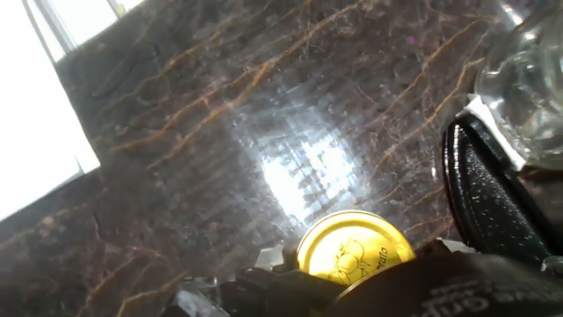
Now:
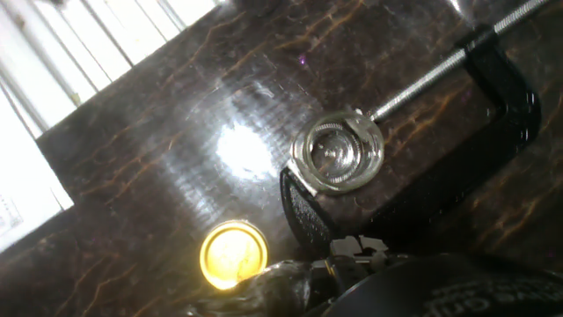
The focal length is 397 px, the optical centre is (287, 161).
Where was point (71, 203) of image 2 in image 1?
[97, 164]
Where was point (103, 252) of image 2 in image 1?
[137, 246]
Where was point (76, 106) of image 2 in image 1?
[117, 18]
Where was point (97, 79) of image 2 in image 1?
out of view
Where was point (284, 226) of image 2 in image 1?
[448, 227]
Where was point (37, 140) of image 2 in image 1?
[57, 64]
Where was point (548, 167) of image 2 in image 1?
out of view
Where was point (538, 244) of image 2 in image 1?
out of view
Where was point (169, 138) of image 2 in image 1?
[254, 68]
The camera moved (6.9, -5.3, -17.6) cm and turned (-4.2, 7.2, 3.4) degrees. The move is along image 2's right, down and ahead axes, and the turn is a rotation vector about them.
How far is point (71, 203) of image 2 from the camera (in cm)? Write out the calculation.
In image 1: (97, 164)
Lens distortion: small
Without the rotation = (97, 164) rotated by (4.2, -7.2, -3.4) degrees = (31, 148)
Shift in y = 148 − 203 = -55 px
Pixels from centre = 148 − 161 = -13 px
Depth = (focal length × move down − pixels from centre × move ahead) / shift = (397 × (-5.3) − (-13) × (-17.6)) / (-55) = (-2104.1 − 228.8) / (-55) = -2332.9 / (-55) = 42.4 cm
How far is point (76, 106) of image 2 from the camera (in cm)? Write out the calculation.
In image 1: (117, 18)
Lens distortion: small
Without the rotation = (117, 18) rotated by (4.2, -7.2, -3.4) degrees = (38, -14)
Shift in y = -14 − 106 = -120 px
Pixels from centre = -14 − 161 = -175 px
Depth = (focal length × move down − pixels from centre × move ahead) / shift = (397 × (-5.3) − (-175) × (-17.6)) / (-120) = (-2104.1 − 3080) / (-120) = -5184.1 / (-120) = 43.2 cm
